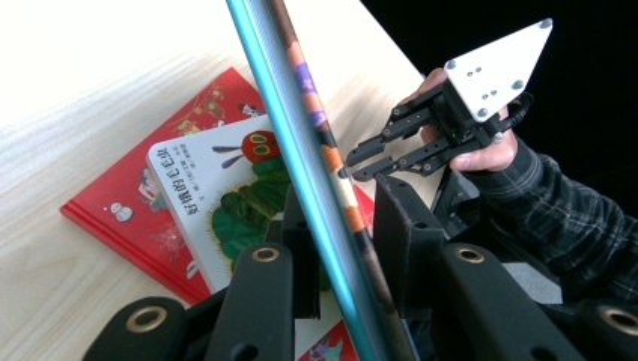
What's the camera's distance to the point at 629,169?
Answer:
Approx. 962 mm.
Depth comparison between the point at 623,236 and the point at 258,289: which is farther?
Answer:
The point at 623,236.
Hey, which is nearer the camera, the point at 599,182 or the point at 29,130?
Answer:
The point at 29,130.
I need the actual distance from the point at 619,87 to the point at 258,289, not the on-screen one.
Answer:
Approx. 1153 mm.
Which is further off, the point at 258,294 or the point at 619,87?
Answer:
The point at 619,87.
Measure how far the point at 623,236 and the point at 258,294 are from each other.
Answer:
Approx. 514 mm.
